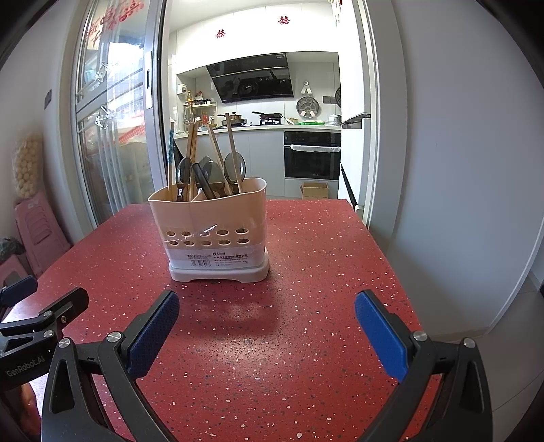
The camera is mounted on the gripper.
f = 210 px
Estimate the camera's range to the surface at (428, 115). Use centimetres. 29.3 cm
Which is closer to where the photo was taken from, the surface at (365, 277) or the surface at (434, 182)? The surface at (365, 277)
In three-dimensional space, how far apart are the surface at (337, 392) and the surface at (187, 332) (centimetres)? 17.5 cm
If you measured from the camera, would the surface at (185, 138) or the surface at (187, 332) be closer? The surface at (187, 332)
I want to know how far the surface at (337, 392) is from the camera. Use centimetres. 14.5 cm
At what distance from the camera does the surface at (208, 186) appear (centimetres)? 28.1 cm
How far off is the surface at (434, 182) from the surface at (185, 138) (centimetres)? 220.9 cm
